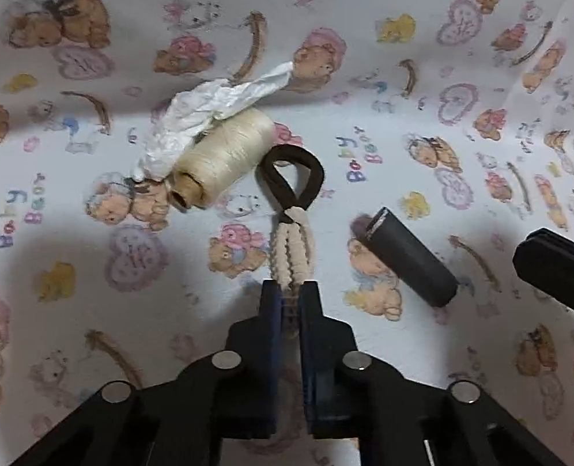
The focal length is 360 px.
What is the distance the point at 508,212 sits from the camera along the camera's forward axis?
188mm

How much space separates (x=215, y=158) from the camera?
5.26 inches

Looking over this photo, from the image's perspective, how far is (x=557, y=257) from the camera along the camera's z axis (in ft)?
0.358

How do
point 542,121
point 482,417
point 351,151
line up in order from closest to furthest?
point 482,417 < point 351,151 < point 542,121

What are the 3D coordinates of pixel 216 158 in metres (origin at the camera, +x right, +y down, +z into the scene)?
(-0.028, -0.029, 0.134)

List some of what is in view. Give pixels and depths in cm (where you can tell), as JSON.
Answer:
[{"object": "thread spool", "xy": [223, 159]}, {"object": "black tube", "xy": [411, 255], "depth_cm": 14.4}, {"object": "hair tie", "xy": [289, 230]}]

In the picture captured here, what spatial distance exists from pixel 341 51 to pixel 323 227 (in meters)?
0.079

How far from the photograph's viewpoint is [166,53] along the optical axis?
0.115 metres

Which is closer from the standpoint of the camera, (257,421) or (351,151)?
(257,421)

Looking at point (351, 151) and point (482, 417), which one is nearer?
point (482, 417)

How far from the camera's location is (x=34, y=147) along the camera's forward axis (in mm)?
139

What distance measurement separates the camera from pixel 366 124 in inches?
7.60

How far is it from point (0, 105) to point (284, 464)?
194 millimetres

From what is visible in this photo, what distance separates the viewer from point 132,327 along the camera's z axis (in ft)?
0.384

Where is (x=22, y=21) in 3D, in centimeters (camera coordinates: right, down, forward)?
(-8.4, -6.4, 7.3)

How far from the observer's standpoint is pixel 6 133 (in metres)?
0.138

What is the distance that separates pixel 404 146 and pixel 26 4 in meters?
0.194

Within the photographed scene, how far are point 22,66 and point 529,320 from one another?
10.34 inches
